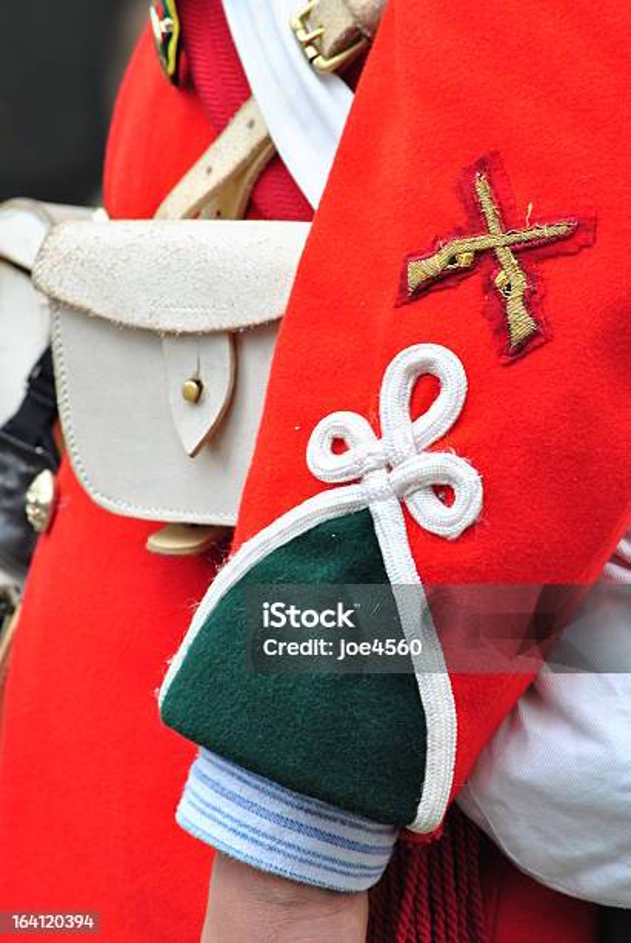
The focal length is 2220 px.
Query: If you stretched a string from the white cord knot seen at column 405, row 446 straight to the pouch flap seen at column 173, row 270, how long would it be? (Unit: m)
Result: About 0.221 m apart.
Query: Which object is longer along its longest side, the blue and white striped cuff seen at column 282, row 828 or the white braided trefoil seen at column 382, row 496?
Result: The white braided trefoil wins.
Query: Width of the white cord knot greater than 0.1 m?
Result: no
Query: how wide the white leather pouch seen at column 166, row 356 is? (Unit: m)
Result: Roughly 0.143 m.
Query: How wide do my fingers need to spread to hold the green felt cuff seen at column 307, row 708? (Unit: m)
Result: That'd be about 0.112 m.
